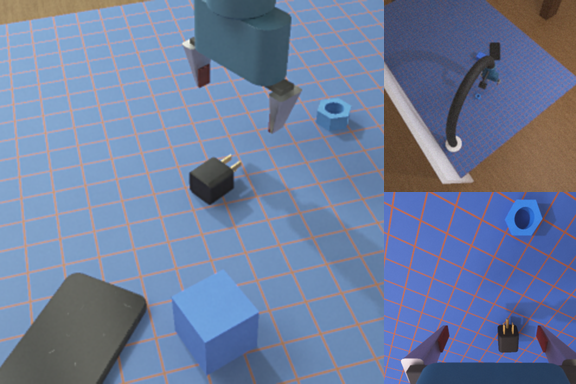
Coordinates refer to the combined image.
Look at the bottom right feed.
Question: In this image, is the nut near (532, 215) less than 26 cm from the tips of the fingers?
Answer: yes

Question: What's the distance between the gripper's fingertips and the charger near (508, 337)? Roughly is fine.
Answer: 0.06 m

